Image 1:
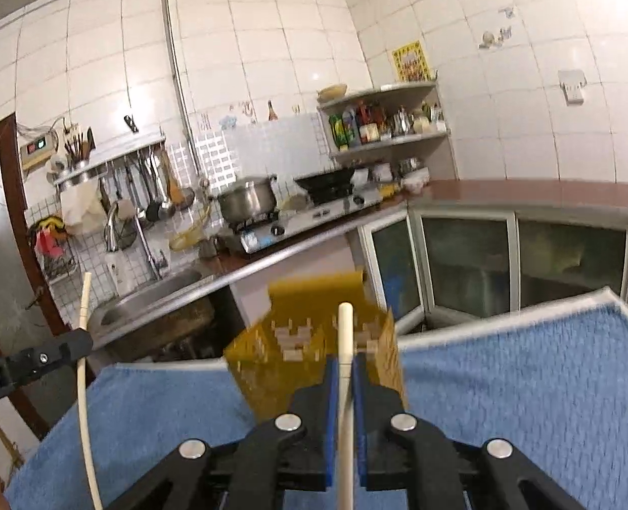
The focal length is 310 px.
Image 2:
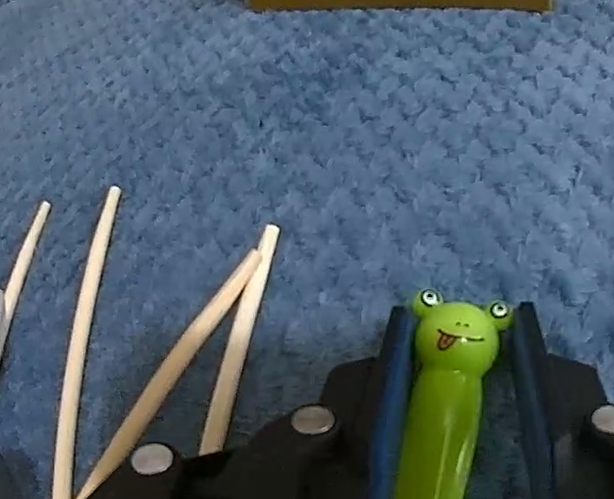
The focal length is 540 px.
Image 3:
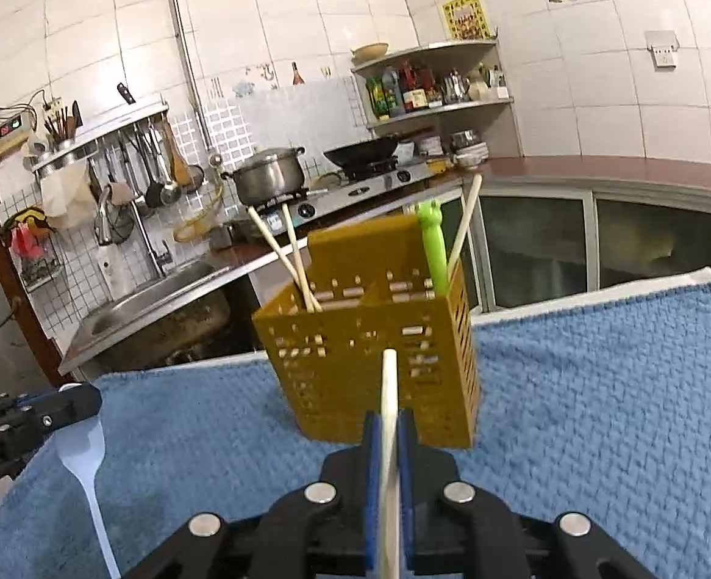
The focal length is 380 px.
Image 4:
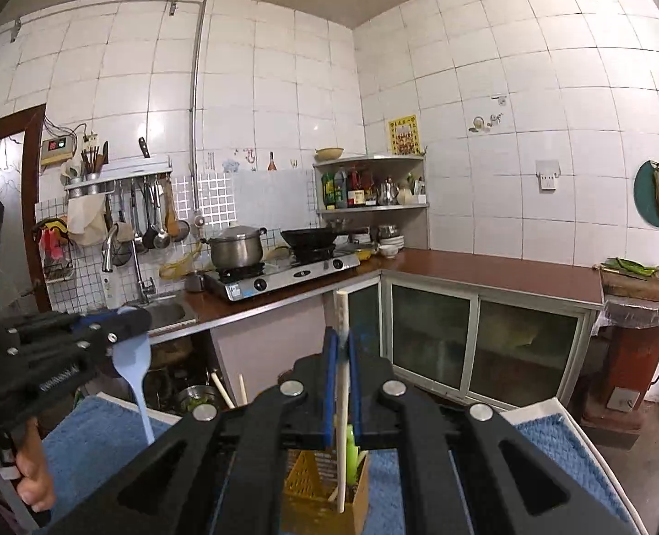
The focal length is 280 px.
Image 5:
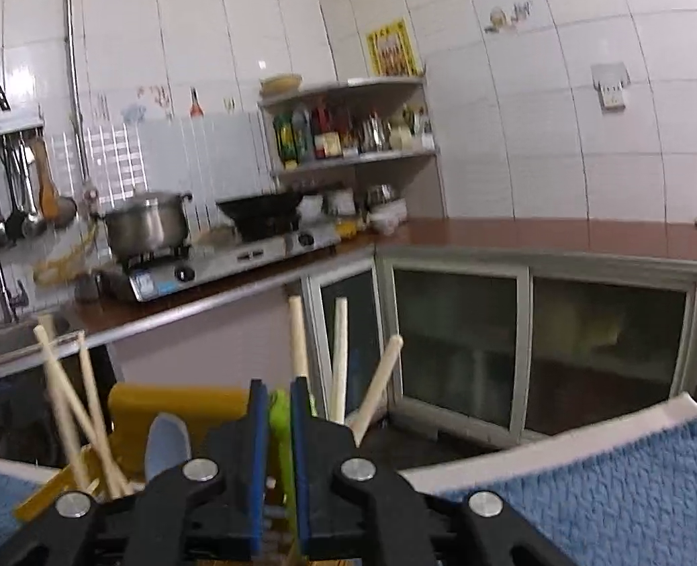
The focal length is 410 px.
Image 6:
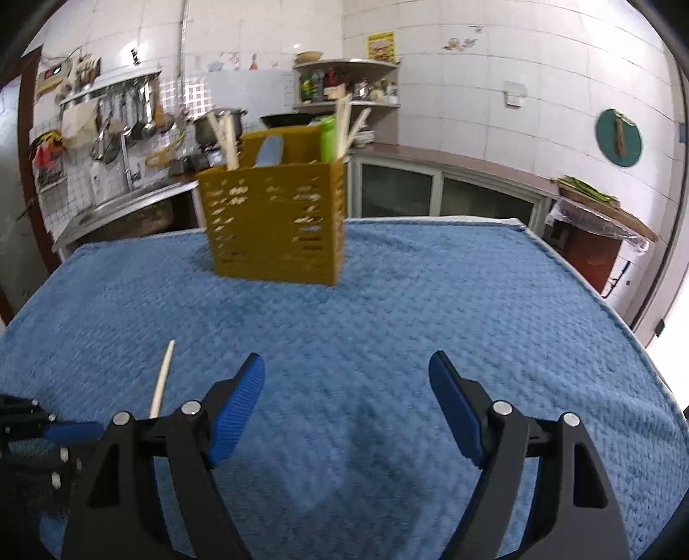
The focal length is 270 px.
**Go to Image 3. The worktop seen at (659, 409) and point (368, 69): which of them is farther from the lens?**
Point (368, 69) is deeper.

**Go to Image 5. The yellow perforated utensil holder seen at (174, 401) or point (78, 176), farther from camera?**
That would be point (78, 176).

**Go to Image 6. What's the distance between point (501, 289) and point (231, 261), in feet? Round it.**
Roughly 1 ft in a straight line.

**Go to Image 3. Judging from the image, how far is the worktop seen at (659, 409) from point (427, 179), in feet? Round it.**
Somewhere around 5 ft.

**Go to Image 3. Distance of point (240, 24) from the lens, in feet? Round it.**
The depth is 4 ft.

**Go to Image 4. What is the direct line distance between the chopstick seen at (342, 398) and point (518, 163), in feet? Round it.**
approx 6 ft

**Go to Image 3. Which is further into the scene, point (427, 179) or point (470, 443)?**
My answer is point (427, 179).

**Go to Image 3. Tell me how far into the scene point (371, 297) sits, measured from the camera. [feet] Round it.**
I'd say 1 ft.

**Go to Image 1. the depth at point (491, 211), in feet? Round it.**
Approximately 4 ft.

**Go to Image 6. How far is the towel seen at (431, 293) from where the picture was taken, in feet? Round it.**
Somewhere near 1 ft.

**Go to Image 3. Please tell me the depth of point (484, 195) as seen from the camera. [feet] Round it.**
The camera is 5 ft from point (484, 195).

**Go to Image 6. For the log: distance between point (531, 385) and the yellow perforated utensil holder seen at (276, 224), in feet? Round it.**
It comes to 1 ft.

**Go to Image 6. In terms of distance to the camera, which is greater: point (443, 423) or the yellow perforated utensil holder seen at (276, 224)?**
The yellow perforated utensil holder seen at (276, 224), by depth.

